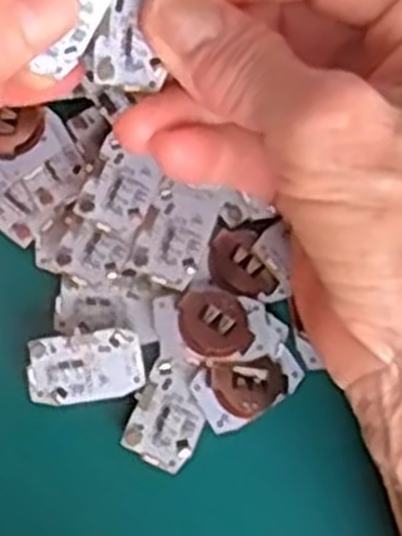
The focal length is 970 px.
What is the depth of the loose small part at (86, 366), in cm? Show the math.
Edge pixels: (26, 375), (143, 359)
Physical size ≈ 3.1 cm
Apparent size = √((143 - 26)² + (375 - 359)²) = 118 px
Depth = focal length × physical size / apparent size = 970 × 3.1 / 118 = 25.5 cm
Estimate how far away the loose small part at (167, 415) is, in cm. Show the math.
Edge pixels: (187, 363), (149, 464)
Physical size ≈ 2.9 cm
Apparent size = √((187 - 149)² + (464 - 363)²) = 108 px
Depth = focal length × physical size / apparent size = 970 × 2.9 / 108 = 26.0 cm
